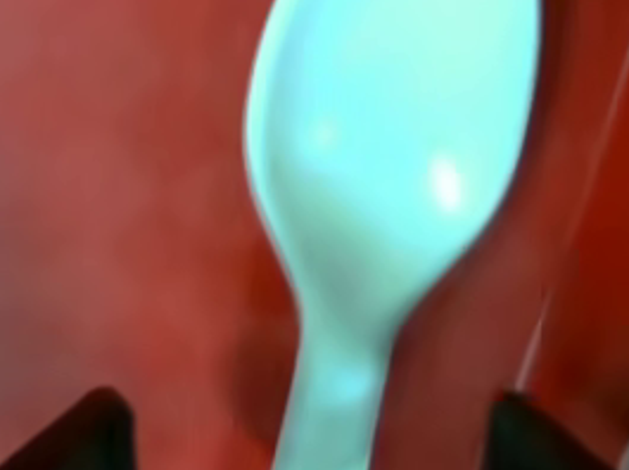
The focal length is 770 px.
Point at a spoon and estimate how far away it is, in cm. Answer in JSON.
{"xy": [399, 39], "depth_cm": 8.7}
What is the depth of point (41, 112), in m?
0.104
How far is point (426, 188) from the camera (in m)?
0.092
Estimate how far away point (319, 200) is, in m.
0.094
